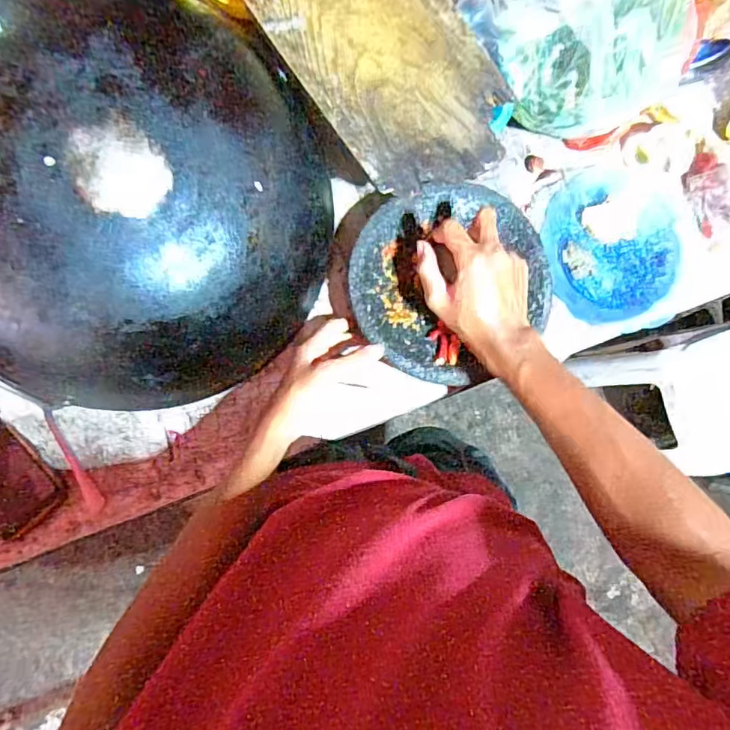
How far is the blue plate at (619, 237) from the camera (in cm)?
60.5
